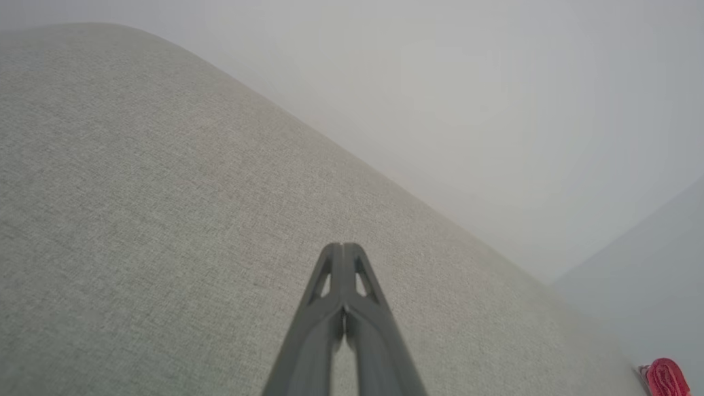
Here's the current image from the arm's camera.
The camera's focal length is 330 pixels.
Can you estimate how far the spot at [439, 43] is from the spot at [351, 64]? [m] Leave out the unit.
0.155
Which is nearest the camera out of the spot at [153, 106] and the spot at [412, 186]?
spot at [153, 106]
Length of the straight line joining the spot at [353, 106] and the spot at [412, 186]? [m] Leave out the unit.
0.210
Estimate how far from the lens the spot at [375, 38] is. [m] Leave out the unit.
0.592
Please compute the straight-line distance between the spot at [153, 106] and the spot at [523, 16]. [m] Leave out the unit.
0.568
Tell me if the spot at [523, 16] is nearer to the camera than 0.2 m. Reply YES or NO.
NO
